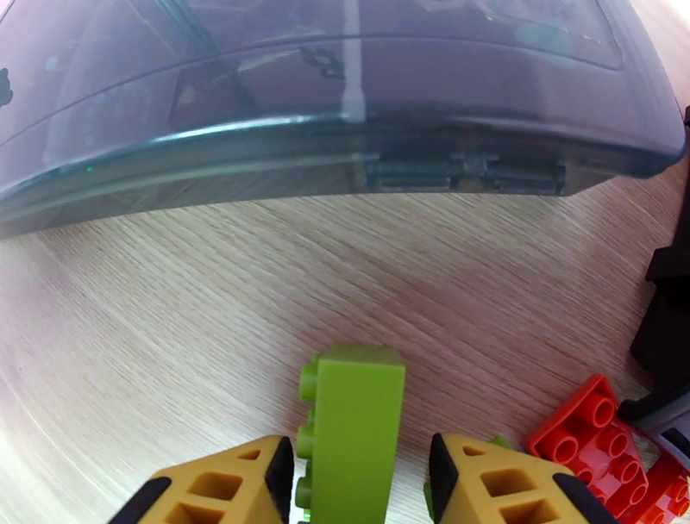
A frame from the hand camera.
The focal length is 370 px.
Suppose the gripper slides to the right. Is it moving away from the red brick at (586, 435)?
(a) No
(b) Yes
a
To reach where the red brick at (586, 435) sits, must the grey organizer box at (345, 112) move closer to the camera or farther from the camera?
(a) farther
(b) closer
a
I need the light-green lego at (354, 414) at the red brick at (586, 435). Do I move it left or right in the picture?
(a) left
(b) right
b
